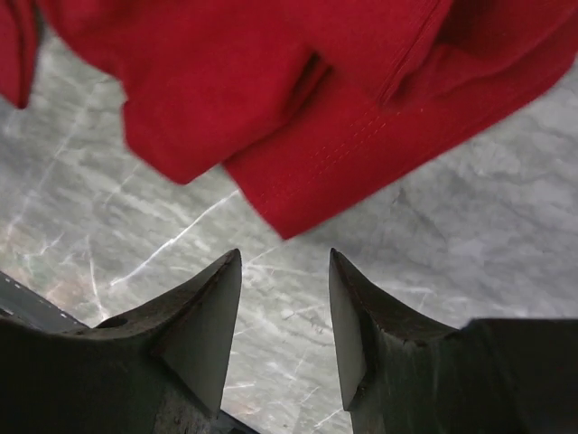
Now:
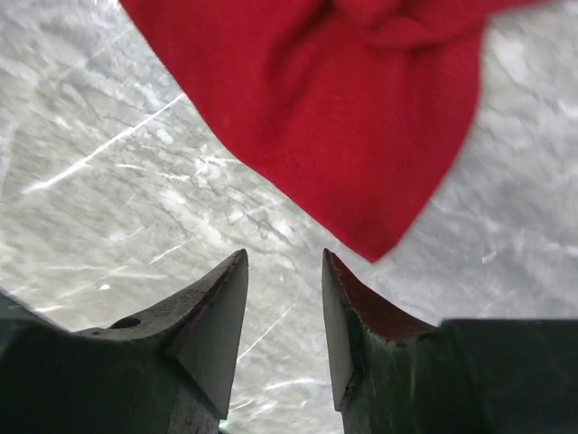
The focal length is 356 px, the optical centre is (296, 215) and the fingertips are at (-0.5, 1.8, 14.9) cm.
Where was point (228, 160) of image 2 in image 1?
[266, 266]
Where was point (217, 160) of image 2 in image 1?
[255, 266]
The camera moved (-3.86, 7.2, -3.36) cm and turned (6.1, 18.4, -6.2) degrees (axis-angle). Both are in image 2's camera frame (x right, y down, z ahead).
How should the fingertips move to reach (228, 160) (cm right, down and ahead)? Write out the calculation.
Match in image 1: (266, 266)
Lens distortion: small
Without the rotation = (266, 266) rotated by (-6.1, -18.4, 6.2) degrees = (133, 301)
Parallax in y = 301 - 160 = 141 px
Pixels from centre = 301 - 215 = 86 px
Depth = (focal length * move down - pixels from centre * move ahead) / parallax = (356 * 7.2 - 86 * (-3.36)) / 141 = (2563.2 - (-288.96)) / 141 = 2852.16 / 141 = 20.2 cm
Right of the camera = (x - centre x) * depth / focal length = (228 - 296) * 20.2 / 356 = -3.9 cm
Down from the camera = (y - centre y) * depth / focal length = (160 - 215) * 20.2 / 356 = -3.1 cm
Offset = (right, down, depth) - fingertips = (-3.9, -3.1, 20.2) - (-0.5, 1.8, 14.9) = (-3.4, -4.9, 5.3) cm
Is that point where the fingertips would close? no
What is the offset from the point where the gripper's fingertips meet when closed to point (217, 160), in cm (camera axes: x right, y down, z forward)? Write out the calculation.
Match in image 1: (255, 266)
Lens distortion: small
Without the rotation = (255, 266) rotated by (-6.1, -18.4, 6.2) degrees = (119, 301)
Parallax in y = 301 - 160 = 141 px
Pixels from centre = 301 - 215 = 86 px
Depth = (focal length * move down - pixels from centre * move ahead) / parallax = (356 * 7.2 - 86 * (-3.36)) / 141 = (2563.2 - (-288.96)) / 141 = 2852.16 / 141 = 20.2 cm
Right of the camera = (x - centre x) * depth / focal length = (217 - 296) * 20.2 / 356 = -4.5 cm
Down from the camera = (y - centre y) * depth / focal length = (160 - 215) * 20.2 / 356 = -3.1 cm
Offset = (right, down, depth) - fingertips = (-4.5, -3.1, 20.2) - (-0.5, 1.8, 14.9) = (-4.0, -4.9, 5.3) cm
Is that point where the fingertips would close? no
